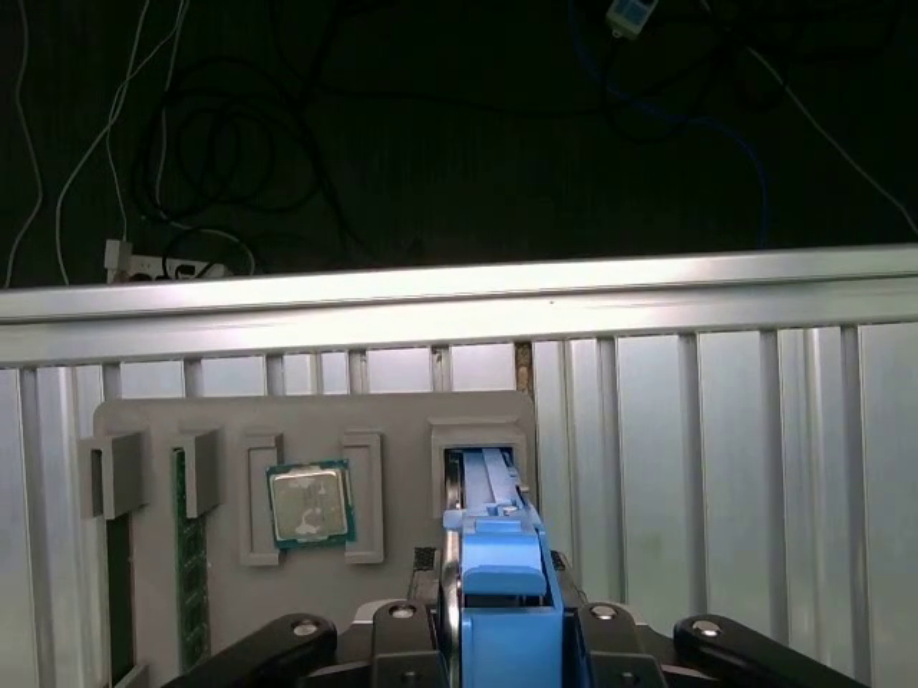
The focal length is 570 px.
How wide does the processor chip located at [310, 508] measure? [centimetres] A rough figure will do. Answer: 3 cm
camera to the processor chip located at [310, 508] distance pls
[centimetres] A rough figure will do. Answer: 25 cm
